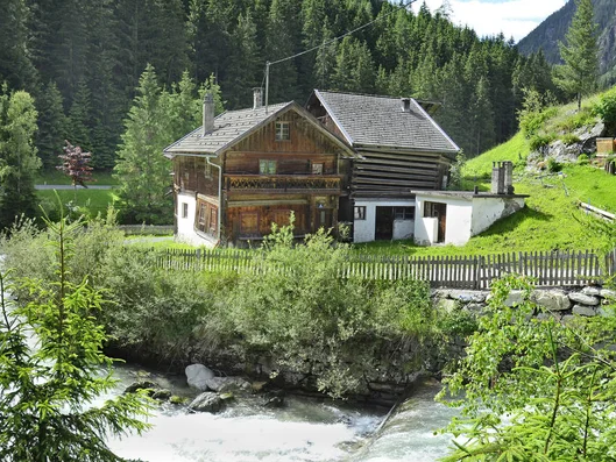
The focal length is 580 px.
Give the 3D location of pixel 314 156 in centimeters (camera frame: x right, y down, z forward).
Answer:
(37, -389, 3026)

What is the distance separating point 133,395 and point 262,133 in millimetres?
22591

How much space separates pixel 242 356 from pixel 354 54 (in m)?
65.0

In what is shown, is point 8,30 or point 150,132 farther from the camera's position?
point 8,30

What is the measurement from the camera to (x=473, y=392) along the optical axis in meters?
5.62

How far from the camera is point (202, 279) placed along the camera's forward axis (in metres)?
20.0

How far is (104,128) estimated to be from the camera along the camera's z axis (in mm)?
55675

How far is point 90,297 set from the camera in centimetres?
694

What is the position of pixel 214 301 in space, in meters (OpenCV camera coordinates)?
(-3.06, 2.34, 19.12)

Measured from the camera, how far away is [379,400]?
55.6 ft

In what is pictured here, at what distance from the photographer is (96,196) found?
45234 mm

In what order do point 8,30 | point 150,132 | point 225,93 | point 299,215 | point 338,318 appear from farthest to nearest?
1. point 225,93
2. point 8,30
3. point 150,132
4. point 299,215
5. point 338,318

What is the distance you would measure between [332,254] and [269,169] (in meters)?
11.7

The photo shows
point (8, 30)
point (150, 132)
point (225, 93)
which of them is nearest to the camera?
point (150, 132)

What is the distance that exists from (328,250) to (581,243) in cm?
1326

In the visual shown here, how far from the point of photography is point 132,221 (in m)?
41.8

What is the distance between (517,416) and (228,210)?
78.5 feet

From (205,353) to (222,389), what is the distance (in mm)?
2117

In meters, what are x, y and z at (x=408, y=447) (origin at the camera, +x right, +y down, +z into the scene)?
(2.18, 4.71, 12.54)

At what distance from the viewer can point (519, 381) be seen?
5699mm

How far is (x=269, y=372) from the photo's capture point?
59.4 feet

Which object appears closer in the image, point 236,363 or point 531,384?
point 531,384
